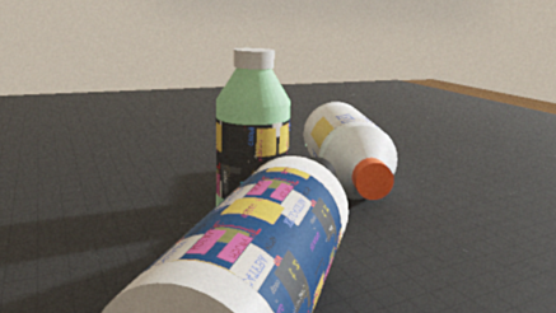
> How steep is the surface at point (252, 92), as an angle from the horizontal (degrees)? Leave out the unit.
59
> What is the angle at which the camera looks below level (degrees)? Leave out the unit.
17
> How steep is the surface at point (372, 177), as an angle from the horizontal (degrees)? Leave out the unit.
90
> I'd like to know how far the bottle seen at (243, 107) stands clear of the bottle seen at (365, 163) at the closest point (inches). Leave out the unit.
1.2
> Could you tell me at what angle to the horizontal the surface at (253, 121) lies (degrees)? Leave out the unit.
89
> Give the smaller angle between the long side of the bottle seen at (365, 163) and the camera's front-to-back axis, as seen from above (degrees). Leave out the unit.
6
